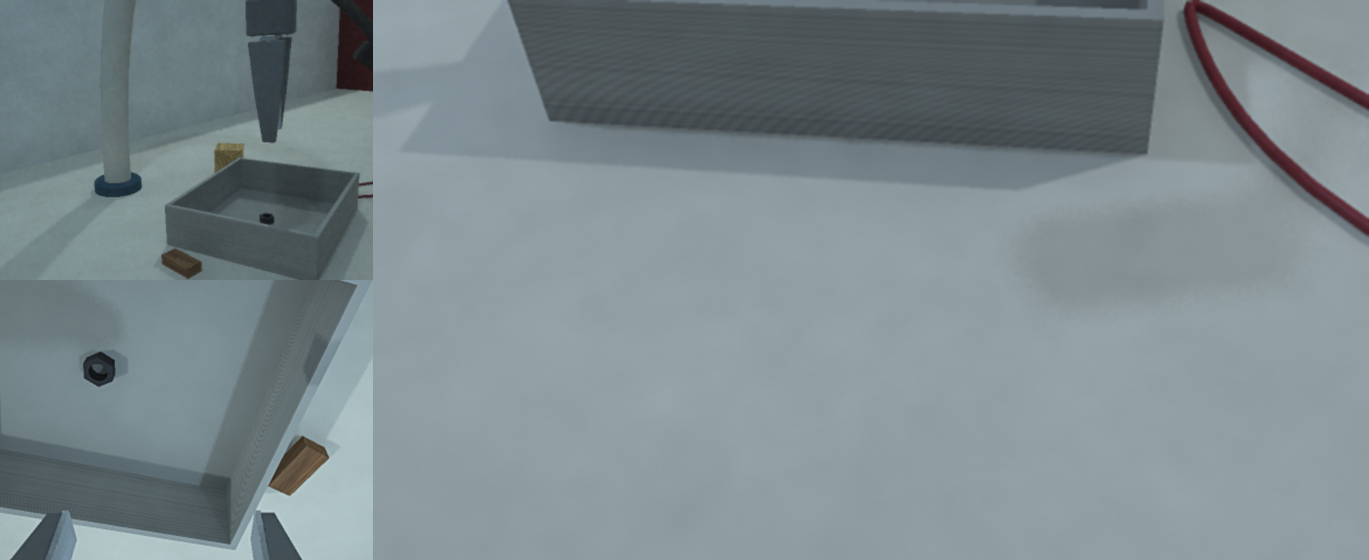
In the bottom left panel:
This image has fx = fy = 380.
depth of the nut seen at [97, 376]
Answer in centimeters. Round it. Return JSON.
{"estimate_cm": 27}
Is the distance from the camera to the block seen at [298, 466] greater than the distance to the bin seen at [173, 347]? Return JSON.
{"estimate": true}
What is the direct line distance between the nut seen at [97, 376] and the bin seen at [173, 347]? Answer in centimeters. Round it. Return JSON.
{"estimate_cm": 6}
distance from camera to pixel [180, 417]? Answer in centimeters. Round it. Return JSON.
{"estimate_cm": 29}
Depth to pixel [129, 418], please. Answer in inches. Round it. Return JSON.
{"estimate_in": 11}
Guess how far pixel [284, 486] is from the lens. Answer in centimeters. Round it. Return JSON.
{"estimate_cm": 31}
